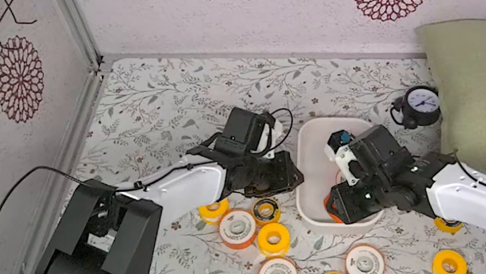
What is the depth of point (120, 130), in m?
1.101
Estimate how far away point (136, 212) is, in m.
0.496
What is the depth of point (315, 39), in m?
1.257
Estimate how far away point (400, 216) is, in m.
0.967
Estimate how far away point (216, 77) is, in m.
1.202
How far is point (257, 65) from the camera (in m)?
1.226
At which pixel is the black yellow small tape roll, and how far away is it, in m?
(267, 211), 0.966 m
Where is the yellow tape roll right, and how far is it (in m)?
(449, 269), 0.898 m
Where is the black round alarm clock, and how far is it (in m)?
(421, 105), 1.113 m
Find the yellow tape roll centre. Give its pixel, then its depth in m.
(281, 249), 0.911 m
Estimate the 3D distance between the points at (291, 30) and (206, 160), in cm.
61.1
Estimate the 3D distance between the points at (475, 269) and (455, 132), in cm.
26.1
